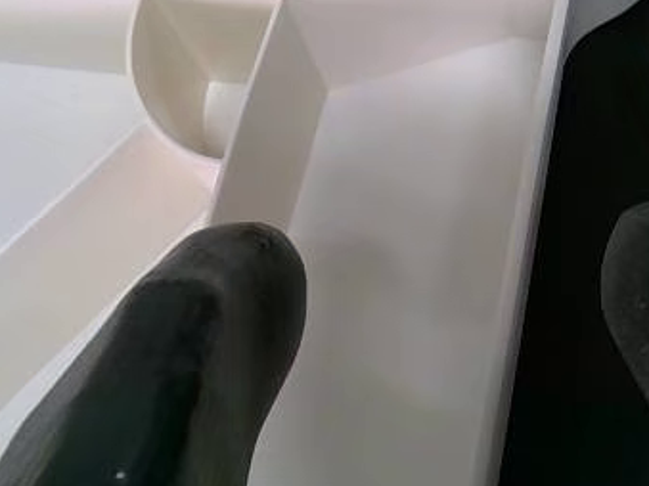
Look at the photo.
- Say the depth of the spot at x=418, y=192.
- 161 millimetres
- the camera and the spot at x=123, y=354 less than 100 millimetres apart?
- Yes
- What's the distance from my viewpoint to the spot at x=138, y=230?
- 175 millimetres
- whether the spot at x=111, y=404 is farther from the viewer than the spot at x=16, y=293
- No
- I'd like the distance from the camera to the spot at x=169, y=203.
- 176 millimetres
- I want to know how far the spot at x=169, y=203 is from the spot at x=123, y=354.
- 112 millimetres
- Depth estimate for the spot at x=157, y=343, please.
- 68 millimetres
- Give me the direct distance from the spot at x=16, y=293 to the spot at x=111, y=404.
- 113 millimetres
